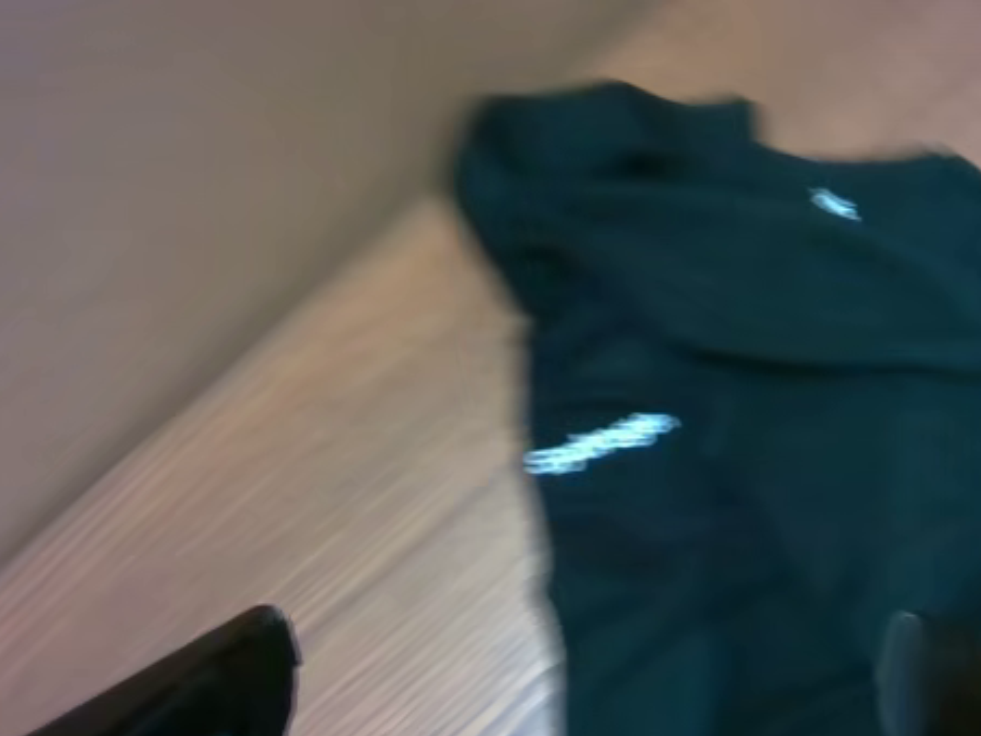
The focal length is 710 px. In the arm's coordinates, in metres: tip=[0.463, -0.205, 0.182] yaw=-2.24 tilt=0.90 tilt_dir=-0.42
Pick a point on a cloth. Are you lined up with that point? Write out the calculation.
Cloth: at (832, 446)
Going straight down, the gripper lands at: (737, 690)
Error right in the image ≈ 0.043 m
Error up in the image ≈ 0.084 m
Image right, in the arm's axes = (cos(yaw), sin(yaw)) = (cos(-2.24), sin(-2.24)) = (-0.620, -0.784)
Image up, in the arm's axes = (-sin(yaw), cos(yaw)) = (0.784, -0.620)
Move = error right × image right + error up × image up = 0.043 × (-0.620, -0.784) + 0.084 × (0.784, -0.620) = (0.039, -0.086) m
New position = tip + move = (0.463, -0.205) + (0.039, -0.086) = (0.502, -0.291) m
Length of the move = √(0.039² + (-0.086)²) = 0.094 m
Lined up (within 0.02 m)? 0.094 ≥ 0.02, so no
